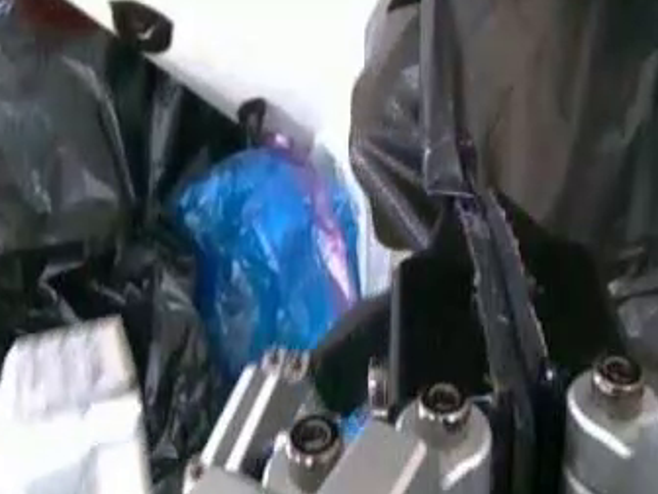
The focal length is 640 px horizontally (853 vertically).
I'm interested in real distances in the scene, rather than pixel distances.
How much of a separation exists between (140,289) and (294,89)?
0.745ft

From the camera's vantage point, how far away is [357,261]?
0.636 m

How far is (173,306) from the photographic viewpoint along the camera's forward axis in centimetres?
58.1

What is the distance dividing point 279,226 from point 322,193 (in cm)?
5.1

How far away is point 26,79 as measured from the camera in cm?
64.0

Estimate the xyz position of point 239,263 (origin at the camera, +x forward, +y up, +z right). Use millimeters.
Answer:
(634, -12, -83)

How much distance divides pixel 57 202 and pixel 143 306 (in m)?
0.105

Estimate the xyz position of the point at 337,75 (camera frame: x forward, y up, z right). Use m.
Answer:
(0.668, 0.134, 0.012)

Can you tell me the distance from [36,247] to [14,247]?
1.7cm

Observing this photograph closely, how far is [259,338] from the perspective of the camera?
0.618 m

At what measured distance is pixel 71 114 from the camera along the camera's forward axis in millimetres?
639

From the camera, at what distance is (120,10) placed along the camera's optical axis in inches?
26.28

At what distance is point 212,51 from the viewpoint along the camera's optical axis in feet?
2.256

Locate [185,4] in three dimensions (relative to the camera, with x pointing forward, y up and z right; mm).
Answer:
(638, 177, -137)

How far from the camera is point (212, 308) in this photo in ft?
2.065

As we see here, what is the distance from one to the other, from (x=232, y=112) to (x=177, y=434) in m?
0.302

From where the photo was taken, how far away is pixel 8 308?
584 millimetres

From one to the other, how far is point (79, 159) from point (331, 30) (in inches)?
10.00
